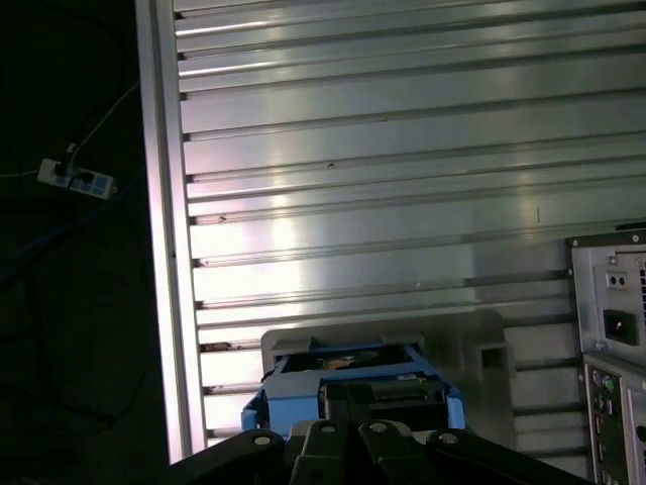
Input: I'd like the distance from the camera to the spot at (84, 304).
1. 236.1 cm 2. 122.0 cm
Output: 2
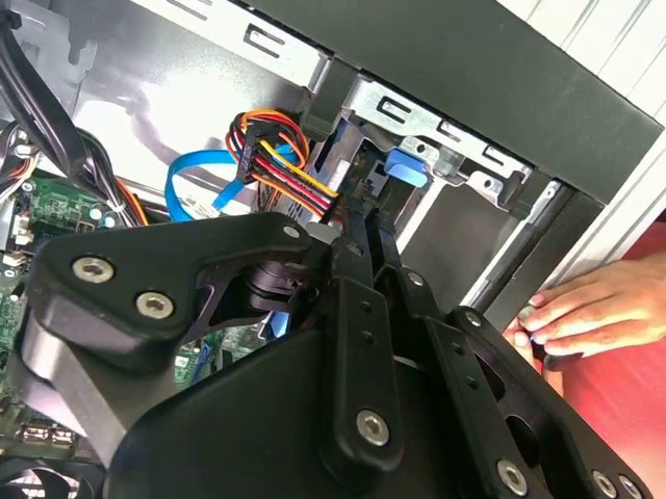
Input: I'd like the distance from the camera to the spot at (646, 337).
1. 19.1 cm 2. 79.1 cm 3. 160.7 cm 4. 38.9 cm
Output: 4
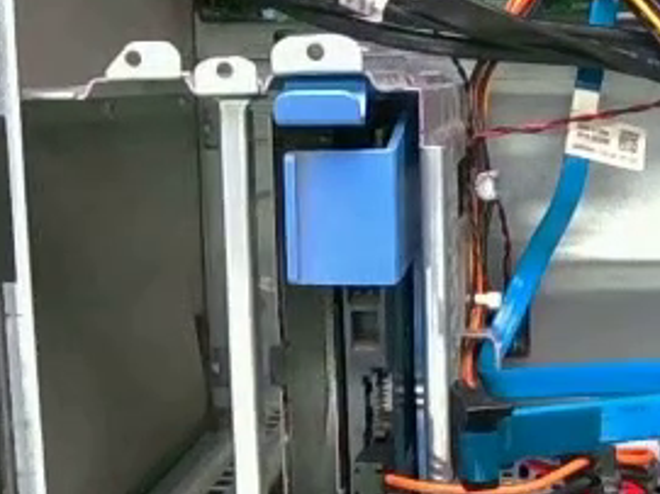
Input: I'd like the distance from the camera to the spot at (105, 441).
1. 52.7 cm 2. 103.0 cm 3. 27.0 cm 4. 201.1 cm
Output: 3
